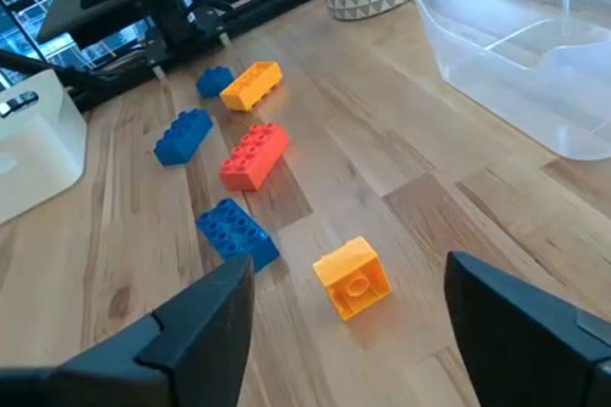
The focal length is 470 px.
Using only one horizontal arrow key, which one, left or right, walks a crosshair from the red-orange block located at column 246, row 168 onto the small orange block located at column 348, row 268? Right
Moving straight at a fixed speed, which of the red-orange block located at column 246, row 168 or the small orange block located at column 348, row 268 would take the camera fewer seconds to touch? The small orange block
Should an alarm that triggers when the blue block located at column 236, row 235 is right of the gripper in the camera view stay silent? Yes
To stop the red-orange block located at column 246, row 168 from being pushed sideways into the small orange block located at column 348, row 268, which side of the red-orange block located at column 246, row 168 should a stopper go on, right or left, as the camera sees it? Right
